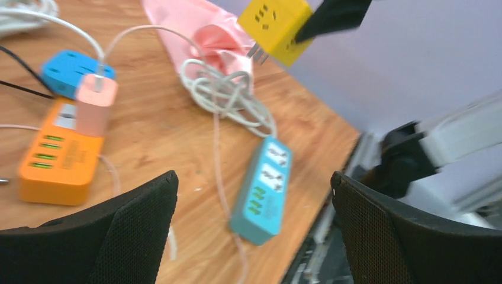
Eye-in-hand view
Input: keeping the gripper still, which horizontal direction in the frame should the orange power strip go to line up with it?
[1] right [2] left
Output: [1] right
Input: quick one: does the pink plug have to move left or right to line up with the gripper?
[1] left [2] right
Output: [2] right
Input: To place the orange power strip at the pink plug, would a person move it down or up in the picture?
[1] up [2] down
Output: [1] up
